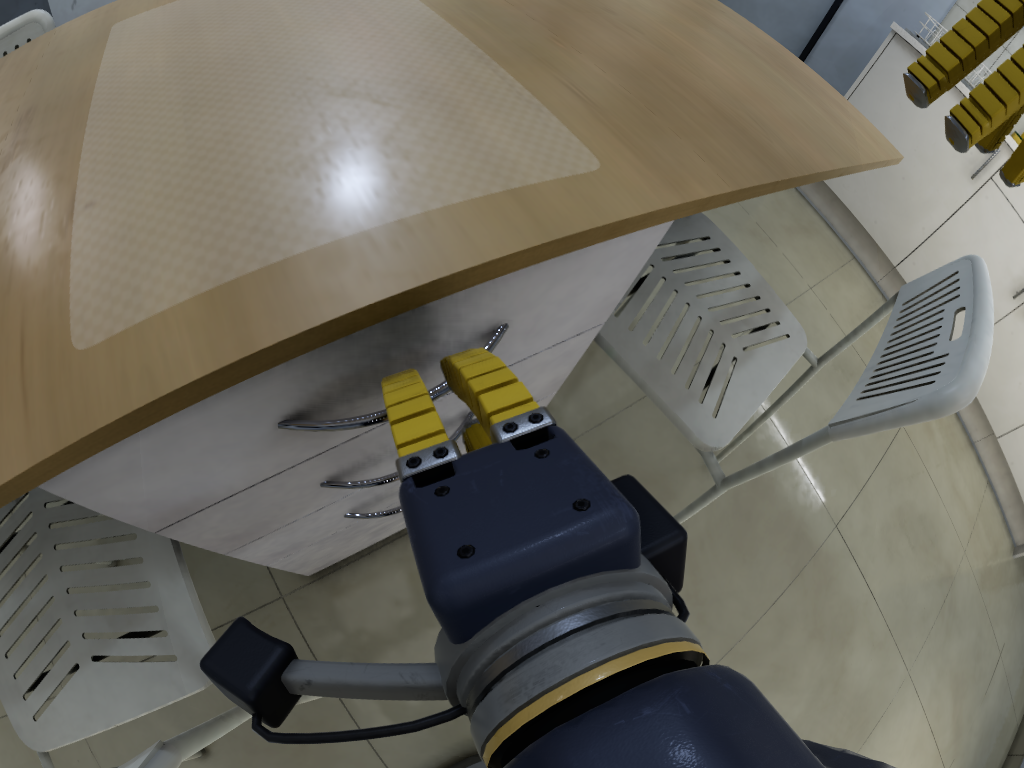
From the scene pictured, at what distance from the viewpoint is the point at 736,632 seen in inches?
34.63

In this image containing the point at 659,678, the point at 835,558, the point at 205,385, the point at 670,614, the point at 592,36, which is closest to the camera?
the point at 659,678

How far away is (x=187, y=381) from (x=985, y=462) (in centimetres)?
251.4

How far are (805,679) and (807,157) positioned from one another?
114.9 cm

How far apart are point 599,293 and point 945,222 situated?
72.52 inches

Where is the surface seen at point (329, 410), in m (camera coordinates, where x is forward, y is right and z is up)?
(0.262, -0.106, -0.015)

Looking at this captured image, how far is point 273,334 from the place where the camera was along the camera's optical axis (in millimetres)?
166

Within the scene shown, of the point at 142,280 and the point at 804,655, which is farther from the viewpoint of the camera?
the point at 804,655

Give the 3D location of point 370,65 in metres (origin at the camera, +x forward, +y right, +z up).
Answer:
(0.259, -0.094, 0.213)

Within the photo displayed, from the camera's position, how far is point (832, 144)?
382 mm

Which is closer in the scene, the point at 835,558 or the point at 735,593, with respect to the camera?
the point at 735,593

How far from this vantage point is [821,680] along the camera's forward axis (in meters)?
0.853

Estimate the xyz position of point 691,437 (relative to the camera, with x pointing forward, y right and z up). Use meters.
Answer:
(0.544, 0.217, -0.065)

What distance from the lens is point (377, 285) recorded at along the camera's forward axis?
185 mm

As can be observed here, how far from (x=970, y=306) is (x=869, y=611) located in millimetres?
1074

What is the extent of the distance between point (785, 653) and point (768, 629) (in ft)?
0.290

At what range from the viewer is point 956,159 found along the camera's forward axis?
3.376 feet

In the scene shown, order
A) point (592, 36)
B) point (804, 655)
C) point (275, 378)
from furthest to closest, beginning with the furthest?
point (804, 655) > point (592, 36) > point (275, 378)

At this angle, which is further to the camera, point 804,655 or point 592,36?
point 804,655

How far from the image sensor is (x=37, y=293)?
0.145 meters

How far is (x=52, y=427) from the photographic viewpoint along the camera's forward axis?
0.127m

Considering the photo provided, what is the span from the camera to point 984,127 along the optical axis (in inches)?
4.31

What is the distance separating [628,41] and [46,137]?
49.5cm
